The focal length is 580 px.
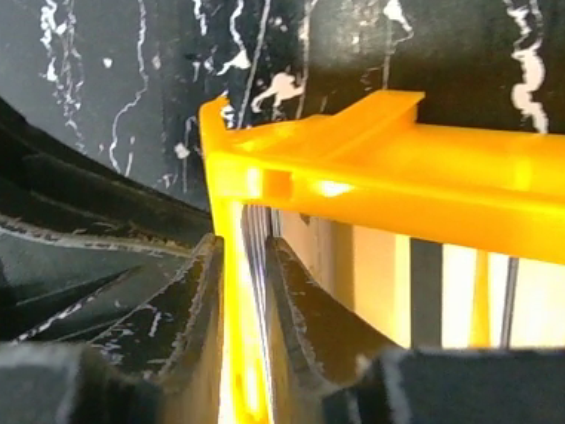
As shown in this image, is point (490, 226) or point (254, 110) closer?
point (490, 226)

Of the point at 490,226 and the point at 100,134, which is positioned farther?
the point at 100,134

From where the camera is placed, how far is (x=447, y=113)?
0.174 m

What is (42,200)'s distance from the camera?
164mm

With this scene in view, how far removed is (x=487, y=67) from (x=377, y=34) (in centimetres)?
3.3

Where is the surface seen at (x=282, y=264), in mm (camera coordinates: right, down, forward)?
(0, 11, 119)

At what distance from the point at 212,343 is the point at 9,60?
22.2 centimetres

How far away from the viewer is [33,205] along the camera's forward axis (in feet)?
0.524

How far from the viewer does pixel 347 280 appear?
0.194 meters

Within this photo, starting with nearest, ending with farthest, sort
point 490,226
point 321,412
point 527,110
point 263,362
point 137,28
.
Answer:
1. point 321,412
2. point 490,226
3. point 527,110
4. point 263,362
5. point 137,28

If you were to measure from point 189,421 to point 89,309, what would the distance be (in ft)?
0.411

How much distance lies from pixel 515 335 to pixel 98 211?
0.141m

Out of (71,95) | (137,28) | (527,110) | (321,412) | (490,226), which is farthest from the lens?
(71,95)

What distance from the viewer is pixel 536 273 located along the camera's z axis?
175mm

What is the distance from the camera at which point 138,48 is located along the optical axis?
22.2cm

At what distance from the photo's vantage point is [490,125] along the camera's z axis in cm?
16.9

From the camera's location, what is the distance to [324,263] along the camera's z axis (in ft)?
0.634

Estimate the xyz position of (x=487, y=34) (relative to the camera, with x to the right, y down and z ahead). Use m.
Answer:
(0.056, -0.049, 0.159)

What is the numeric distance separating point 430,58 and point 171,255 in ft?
0.330

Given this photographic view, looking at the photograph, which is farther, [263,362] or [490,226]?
[263,362]

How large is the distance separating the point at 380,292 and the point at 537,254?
0.293 feet

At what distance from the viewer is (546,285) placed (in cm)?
17.5

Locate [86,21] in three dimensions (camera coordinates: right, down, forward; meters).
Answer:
(-0.080, -0.078, 0.230)
